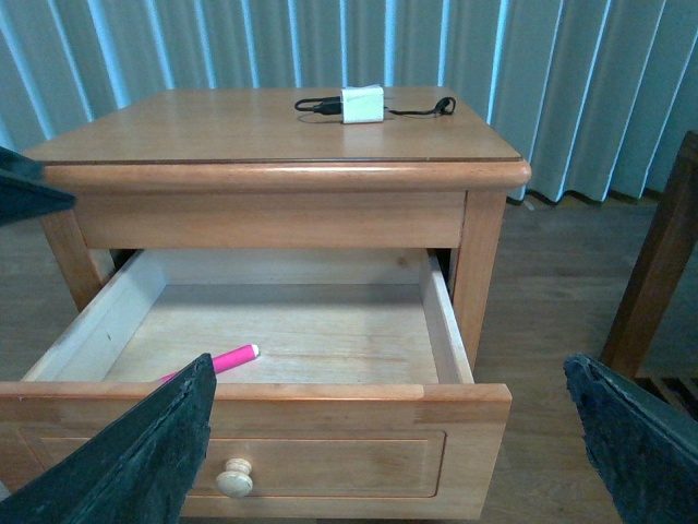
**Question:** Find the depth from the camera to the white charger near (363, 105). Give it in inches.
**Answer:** 19.3 in

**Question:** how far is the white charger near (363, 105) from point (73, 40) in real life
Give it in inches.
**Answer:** 47.3 in

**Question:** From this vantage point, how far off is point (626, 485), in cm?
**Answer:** 8.2 cm

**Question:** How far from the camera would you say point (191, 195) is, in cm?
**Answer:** 39.9 cm

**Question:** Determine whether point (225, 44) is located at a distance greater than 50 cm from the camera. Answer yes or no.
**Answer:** Yes

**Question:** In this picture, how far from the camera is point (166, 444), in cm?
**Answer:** 7.6 cm

